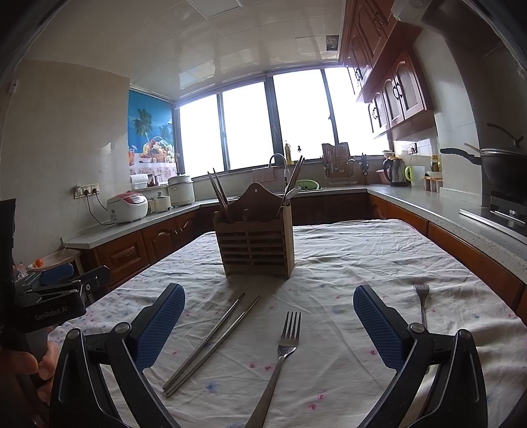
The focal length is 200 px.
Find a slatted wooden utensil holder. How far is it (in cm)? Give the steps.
Pixel: (255, 244)
Endpoints: (250, 185), (256, 274)
Apparent size = sqrt((256 - 250)^2 + (274 - 185)^2) = 89 px
Physical size ≈ 19.0 cm
Depth = focal length * physical size / apparent size = 200 * 19.0 / 89 = 42.7 cm
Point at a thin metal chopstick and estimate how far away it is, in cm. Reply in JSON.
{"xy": [178, 385], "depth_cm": 15.2}
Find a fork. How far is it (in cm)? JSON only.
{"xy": [288, 343], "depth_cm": 21.6}
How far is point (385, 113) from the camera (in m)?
1.249
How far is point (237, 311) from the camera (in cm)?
29.4
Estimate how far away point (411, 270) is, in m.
0.315
